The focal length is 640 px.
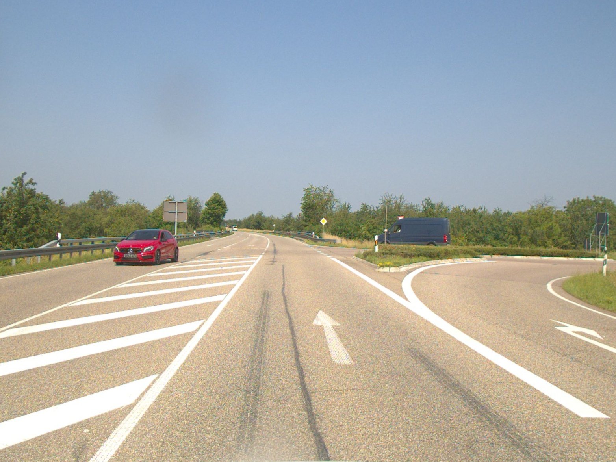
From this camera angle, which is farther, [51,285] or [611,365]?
[51,285]

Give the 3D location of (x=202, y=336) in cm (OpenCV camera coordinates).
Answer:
(-155, 147, 926)

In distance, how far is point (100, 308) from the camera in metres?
12.1

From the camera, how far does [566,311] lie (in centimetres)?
1419

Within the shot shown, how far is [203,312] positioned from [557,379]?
6640 mm

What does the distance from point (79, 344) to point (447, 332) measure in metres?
5.50

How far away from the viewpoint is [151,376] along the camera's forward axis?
666cm

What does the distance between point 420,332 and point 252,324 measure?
2.71 meters

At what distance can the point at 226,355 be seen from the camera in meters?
7.88

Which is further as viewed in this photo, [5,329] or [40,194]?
[40,194]

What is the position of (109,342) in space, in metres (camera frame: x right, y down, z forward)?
(-2.71, 1.45, 8.60)

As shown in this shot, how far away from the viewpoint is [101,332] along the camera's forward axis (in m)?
9.38

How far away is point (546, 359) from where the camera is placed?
8219mm

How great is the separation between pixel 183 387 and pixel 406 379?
233 cm

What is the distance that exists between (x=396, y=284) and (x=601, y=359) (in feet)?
35.0

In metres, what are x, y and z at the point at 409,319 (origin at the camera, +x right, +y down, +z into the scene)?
(1.83, 1.53, 11.59)

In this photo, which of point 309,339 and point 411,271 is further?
point 411,271

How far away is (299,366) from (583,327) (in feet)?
22.1

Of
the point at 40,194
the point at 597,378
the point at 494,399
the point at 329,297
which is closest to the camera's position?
the point at 494,399

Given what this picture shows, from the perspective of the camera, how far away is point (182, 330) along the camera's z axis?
9.69 m

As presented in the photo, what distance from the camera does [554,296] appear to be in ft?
57.9

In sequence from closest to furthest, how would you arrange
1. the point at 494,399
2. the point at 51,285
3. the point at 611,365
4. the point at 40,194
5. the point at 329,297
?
the point at 494,399, the point at 611,365, the point at 329,297, the point at 51,285, the point at 40,194

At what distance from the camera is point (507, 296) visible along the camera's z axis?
670 inches
